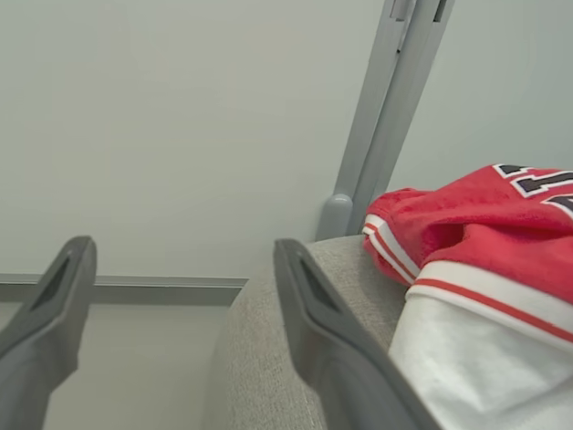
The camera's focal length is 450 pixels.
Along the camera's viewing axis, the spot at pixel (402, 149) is 0.650 meters out.
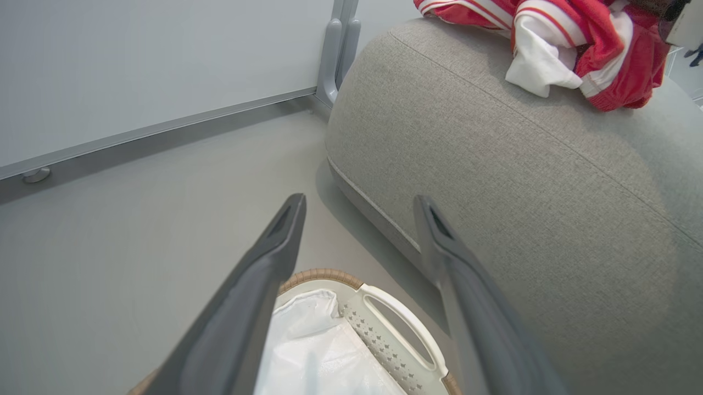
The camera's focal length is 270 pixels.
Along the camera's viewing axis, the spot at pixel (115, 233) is 0.388 meters out.
